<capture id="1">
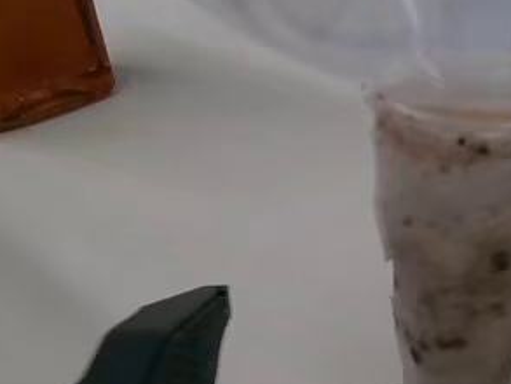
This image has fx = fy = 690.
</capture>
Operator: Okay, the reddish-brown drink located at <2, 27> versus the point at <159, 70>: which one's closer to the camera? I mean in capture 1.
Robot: the reddish-brown drink located at <2, 27>
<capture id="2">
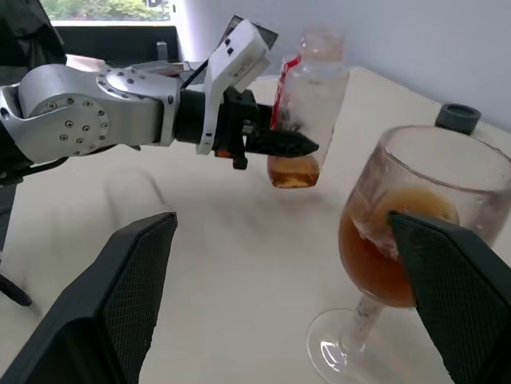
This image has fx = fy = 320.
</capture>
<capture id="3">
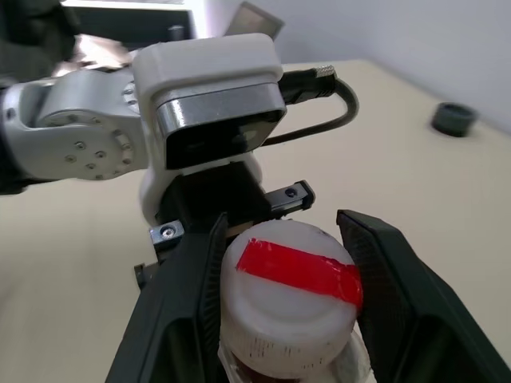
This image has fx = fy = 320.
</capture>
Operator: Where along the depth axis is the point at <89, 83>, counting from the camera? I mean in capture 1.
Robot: 25.6 cm
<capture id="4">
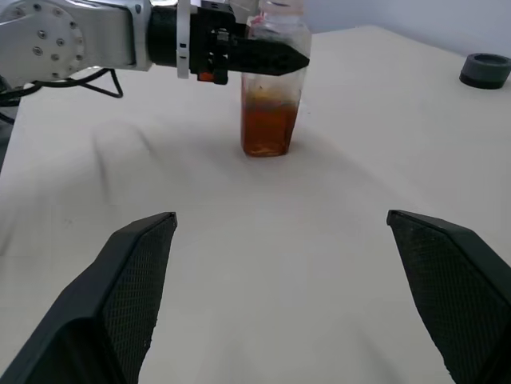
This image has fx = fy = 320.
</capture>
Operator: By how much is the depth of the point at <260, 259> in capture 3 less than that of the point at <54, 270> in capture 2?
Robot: 20.3 cm
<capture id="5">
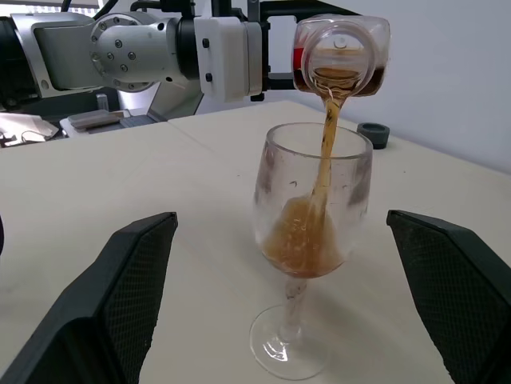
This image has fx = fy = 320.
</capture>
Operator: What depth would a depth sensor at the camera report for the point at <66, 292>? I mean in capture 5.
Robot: 6.1 cm
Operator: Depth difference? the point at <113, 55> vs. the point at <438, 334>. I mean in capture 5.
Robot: 15.9 cm
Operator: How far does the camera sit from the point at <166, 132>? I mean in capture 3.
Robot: 9.1 cm
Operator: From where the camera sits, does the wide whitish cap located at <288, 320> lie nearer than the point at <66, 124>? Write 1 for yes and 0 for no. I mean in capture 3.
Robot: 1
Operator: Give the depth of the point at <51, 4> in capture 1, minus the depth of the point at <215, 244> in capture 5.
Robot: -12.1 cm
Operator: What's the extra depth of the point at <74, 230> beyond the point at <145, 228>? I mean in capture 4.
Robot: 19.0 cm
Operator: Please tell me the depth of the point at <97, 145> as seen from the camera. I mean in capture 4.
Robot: 37.4 cm
